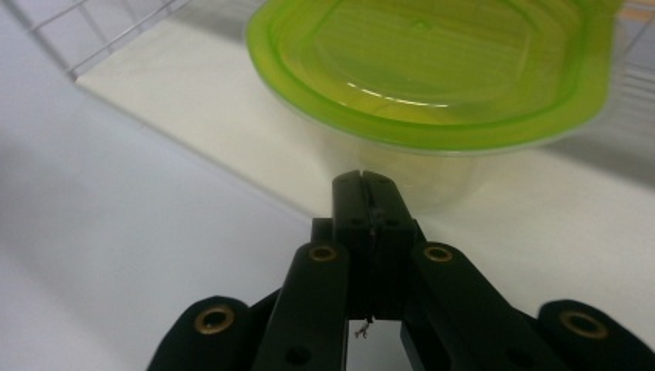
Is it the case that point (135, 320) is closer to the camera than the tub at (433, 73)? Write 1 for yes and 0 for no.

1

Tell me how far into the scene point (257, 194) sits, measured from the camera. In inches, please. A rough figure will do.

The camera is 6 in from point (257, 194).

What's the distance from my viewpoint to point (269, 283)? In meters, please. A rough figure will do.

I'd estimate 0.14 m.

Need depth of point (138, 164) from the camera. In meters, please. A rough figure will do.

Point (138, 164) sits about 0.18 m away.

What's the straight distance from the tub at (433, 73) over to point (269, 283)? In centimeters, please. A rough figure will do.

approx 13 cm

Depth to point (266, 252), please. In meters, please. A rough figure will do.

Close to 0.15 m.

